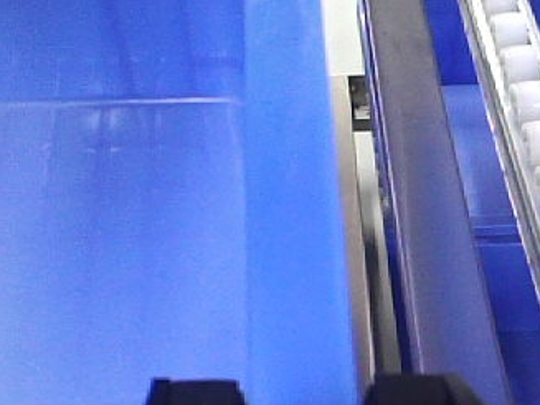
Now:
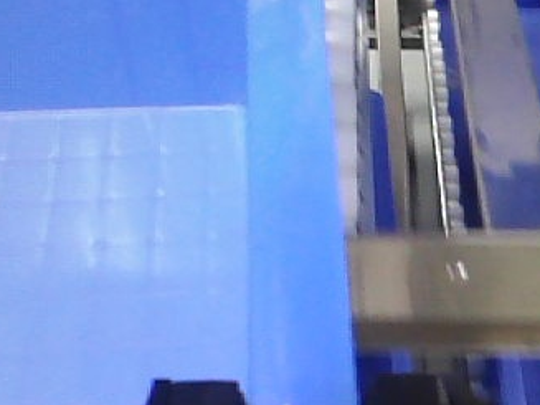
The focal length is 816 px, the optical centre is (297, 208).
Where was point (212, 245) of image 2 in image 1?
[211, 245]
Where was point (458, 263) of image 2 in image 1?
moved
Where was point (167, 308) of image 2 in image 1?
[165, 309]
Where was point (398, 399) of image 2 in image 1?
on the gripper
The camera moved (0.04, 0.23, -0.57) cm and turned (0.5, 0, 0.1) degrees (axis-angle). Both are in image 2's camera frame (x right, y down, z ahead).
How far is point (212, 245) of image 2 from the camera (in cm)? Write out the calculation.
Match in image 1: (211, 245)
Lens distortion: small
Corrected for the turn = (211, 245) rotated by (-0.5, 0, -0.1) degrees = (211, 252)
Disparity in y = 252 − 245 = 7 px, too small to triangulate
Depth by eye ≈ 30.5 cm
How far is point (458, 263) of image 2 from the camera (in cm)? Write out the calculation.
Match in image 1: it moved, so can't triangulate
Depth by eye ≈ 38.3 cm
